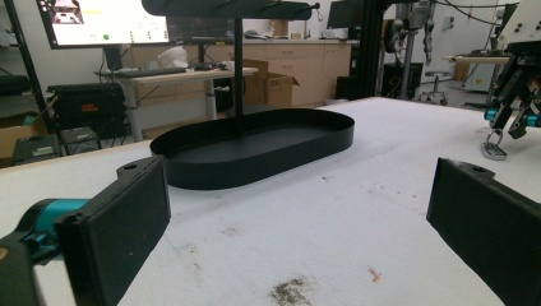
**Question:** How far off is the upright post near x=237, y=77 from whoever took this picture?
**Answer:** About 40.2cm.

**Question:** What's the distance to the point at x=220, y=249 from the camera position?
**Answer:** About 20.0cm from the camera.

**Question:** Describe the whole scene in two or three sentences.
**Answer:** A black stand with an oval, raised-edge base sits on a white tabletop that has some dark smudges and a small reddish mark. The dark jaws of a gripper show at the left and right edges, and part of another robotic device is at the far right. Behind the table is a cluttered workroom with a lit screen, desks, cabinets and a cardboard box.

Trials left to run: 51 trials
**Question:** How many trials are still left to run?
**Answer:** 51 trials

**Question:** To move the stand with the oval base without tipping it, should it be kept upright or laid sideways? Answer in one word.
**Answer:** Upright

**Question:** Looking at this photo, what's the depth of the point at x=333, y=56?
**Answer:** 315.5cm from the camera.

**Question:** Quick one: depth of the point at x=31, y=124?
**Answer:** I'd estimate 198.2cm.

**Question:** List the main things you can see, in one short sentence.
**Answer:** I can see a black stand with an oval base, a white tabletop, two gripper jaws, a lit screen, cabinets and a cardboard box.

